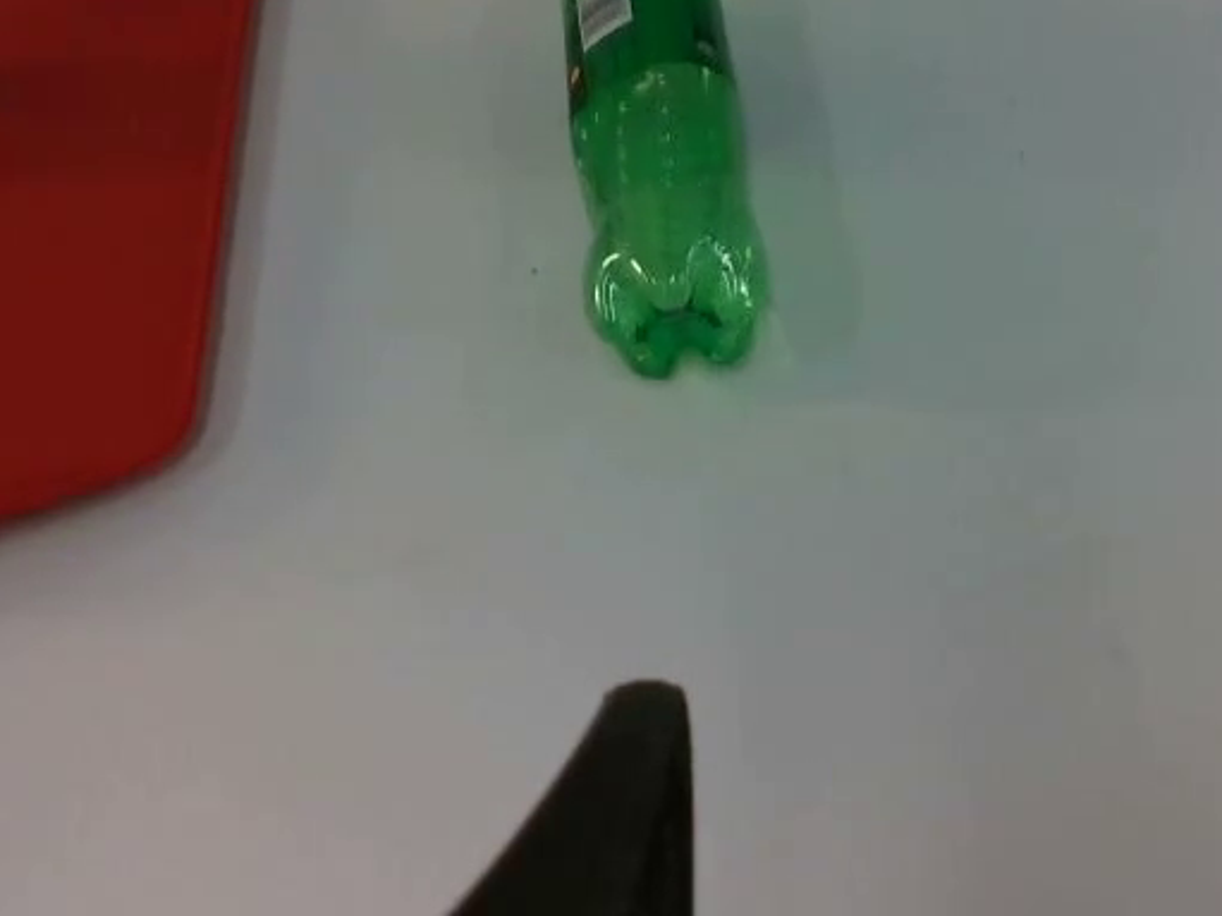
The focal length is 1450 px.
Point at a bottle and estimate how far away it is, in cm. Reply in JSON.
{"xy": [673, 264], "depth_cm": 47.3}
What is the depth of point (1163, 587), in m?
0.448
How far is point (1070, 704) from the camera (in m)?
0.430
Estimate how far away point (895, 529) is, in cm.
46.6
